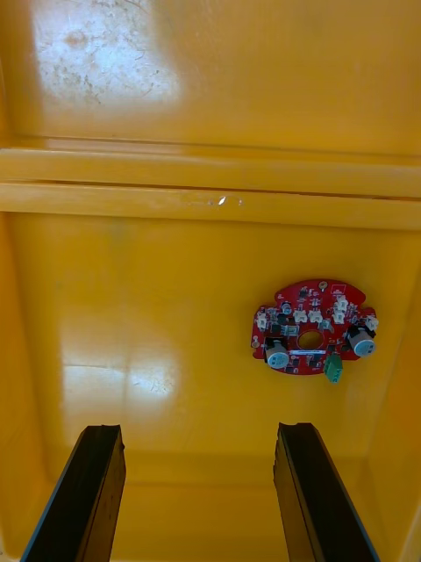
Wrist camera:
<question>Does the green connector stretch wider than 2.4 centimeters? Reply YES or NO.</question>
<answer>NO</answer>
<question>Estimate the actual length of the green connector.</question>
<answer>2.1 centimeters</answer>
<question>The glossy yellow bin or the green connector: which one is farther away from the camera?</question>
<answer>The green connector</answer>
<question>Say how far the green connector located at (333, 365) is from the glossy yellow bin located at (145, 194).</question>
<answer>19.6 centimeters</answer>
